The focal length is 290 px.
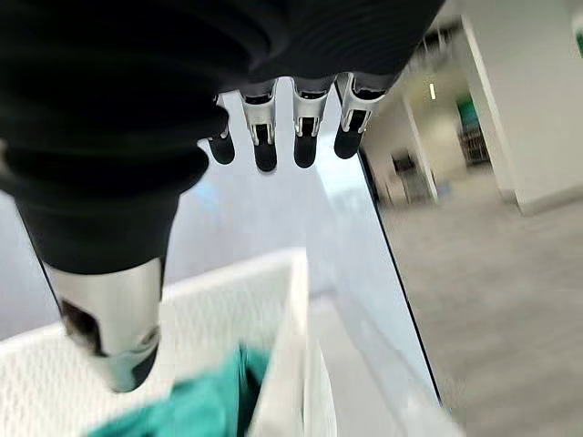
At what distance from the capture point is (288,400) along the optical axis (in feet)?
0.47

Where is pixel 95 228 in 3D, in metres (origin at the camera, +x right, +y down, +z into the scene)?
(-0.038, -0.001, 0.060)

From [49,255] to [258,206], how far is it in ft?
1.56

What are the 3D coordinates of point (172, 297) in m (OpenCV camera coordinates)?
(-0.111, 0.067, 0.302)

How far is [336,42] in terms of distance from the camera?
0.272 feet

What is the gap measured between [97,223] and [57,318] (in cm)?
59.6

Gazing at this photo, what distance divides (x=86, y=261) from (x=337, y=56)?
90 millimetres

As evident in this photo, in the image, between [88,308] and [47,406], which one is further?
[47,406]

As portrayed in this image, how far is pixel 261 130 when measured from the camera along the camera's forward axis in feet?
0.53

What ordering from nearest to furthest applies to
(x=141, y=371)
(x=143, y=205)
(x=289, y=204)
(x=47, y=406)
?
1. (x=143, y=205)
2. (x=141, y=371)
3. (x=47, y=406)
4. (x=289, y=204)

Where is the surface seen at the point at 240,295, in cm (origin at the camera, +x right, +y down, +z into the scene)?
(-3.9, 6.6, 30.1)

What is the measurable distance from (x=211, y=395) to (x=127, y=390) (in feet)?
0.47

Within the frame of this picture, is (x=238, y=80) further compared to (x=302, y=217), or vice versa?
(x=302, y=217)

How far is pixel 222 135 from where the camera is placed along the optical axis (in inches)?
6.41

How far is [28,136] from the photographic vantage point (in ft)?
0.16

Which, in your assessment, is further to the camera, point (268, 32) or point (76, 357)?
point (76, 357)

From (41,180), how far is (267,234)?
0.49 meters

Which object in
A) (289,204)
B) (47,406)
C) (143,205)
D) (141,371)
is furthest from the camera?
(289,204)

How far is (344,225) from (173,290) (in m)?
0.34

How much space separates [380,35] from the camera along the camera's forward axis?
8.2 centimetres

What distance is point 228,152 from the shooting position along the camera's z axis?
0.17 meters

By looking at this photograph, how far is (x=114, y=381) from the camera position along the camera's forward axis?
0.309 ft

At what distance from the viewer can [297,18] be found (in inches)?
2.82
